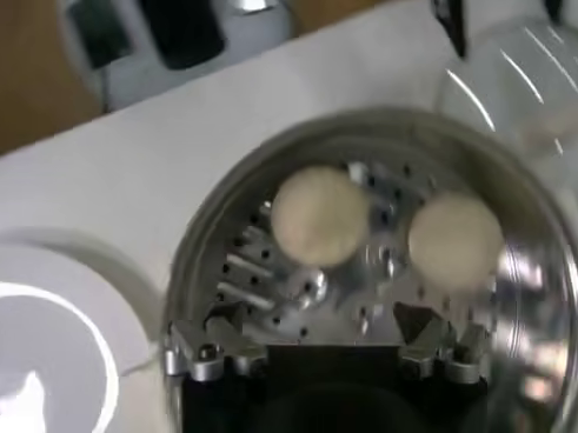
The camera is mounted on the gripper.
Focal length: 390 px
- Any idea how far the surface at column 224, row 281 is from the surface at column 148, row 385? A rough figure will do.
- A string stretched from the surface at column 224, row 281 to the surface at column 148, row 385 would measure 8 inches.
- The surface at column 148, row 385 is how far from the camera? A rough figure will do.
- The z-distance from the camera to the surface at column 148, row 385 is 17 inches.
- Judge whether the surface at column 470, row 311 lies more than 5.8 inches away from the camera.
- Yes
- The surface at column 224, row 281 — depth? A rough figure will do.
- The surface at column 224, row 281 has a depth from the camera of 12 inches.
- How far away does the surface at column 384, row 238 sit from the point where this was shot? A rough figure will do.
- Seen from the camera, the surface at column 384, row 238 lies at a depth of 13 inches.
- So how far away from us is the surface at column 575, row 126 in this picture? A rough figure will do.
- The surface at column 575, row 126 appears at a camera distance of 18 inches.
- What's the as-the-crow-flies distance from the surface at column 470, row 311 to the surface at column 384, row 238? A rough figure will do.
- The surface at column 470, row 311 and the surface at column 384, row 238 sit about 4 inches from each other.
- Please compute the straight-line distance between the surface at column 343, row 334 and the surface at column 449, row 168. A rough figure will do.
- The distance of the surface at column 343, row 334 from the surface at column 449, row 168 is about 7 inches.
